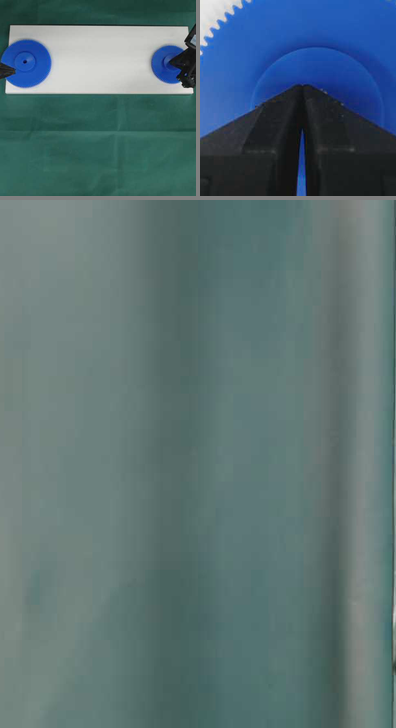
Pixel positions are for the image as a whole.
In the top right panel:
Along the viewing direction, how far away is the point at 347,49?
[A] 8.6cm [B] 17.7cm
B
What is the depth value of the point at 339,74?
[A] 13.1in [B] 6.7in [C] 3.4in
B
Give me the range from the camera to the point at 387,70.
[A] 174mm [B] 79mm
A
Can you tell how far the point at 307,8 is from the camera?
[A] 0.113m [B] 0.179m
B
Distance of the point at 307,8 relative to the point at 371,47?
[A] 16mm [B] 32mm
B
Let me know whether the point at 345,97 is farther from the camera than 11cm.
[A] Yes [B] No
A
